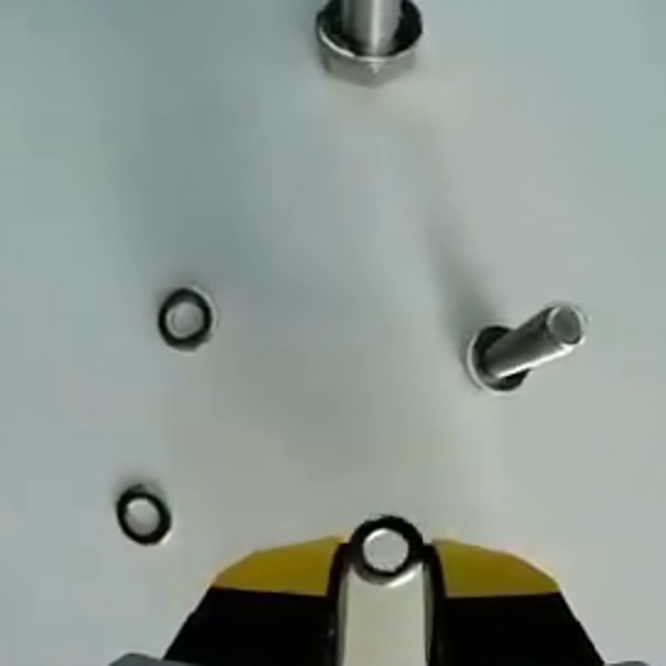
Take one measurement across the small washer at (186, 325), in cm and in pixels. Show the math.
Real span ≈ 2.0 cm
Endpoints: (186, 286), (186, 350)
Span in pixels = 350 − 286 = 64 px
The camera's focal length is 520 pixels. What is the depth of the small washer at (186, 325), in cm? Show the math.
Distance = focal length × real span ÷ span in pixels = 520 × 2.0 ÷ 64 = 16.2 cm
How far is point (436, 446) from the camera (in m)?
0.150
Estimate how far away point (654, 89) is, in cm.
17.5
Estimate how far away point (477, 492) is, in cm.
14.7
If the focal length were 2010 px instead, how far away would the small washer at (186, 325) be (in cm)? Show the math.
Distance = focal length × real span ÷ span in pixels = 2010 × 2.0 ÷ 64 = 62.8 cm
